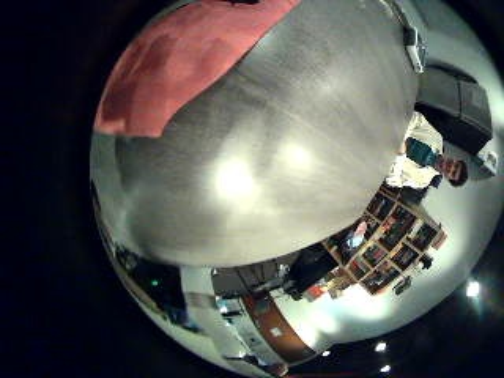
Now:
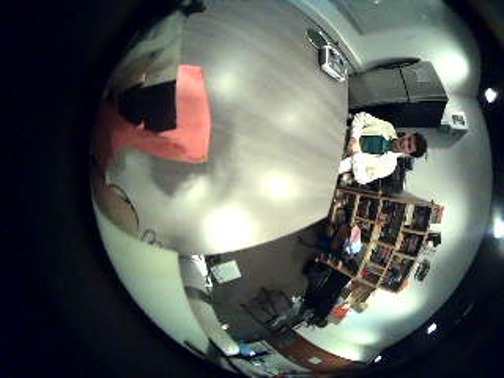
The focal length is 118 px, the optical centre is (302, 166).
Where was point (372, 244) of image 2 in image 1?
[370, 242]
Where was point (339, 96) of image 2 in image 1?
[412, 89]
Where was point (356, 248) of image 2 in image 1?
[357, 242]
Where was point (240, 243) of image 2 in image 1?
[261, 257]
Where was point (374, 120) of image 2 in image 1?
[427, 125]
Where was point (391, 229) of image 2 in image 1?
[393, 235]
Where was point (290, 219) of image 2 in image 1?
[323, 231]
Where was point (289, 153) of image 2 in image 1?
[354, 157]
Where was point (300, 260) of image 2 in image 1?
hidden
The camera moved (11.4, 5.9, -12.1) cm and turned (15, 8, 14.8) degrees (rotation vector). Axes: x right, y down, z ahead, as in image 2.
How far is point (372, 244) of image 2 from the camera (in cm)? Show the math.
In image 1: (370, 242)
Lens distortion: too large to triangulate
Estimated depth ≈ 141.2 cm
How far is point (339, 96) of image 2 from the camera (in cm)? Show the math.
In image 1: (412, 89)
Lens distortion: too large to triangulate
Estimated depth ≈ 55.5 cm
